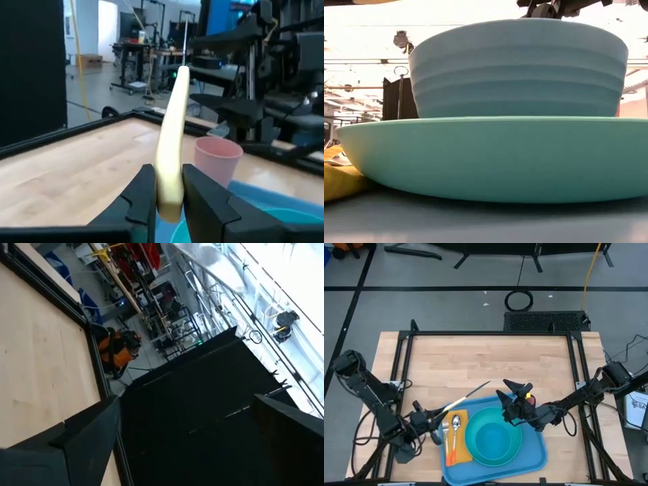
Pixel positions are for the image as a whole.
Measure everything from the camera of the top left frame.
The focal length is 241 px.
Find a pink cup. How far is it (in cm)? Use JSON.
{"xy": [218, 158], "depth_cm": 37.5}
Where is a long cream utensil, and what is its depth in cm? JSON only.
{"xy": [171, 135], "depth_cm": 11.0}
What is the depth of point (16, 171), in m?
0.479
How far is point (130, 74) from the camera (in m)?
5.427
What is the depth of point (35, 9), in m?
2.287
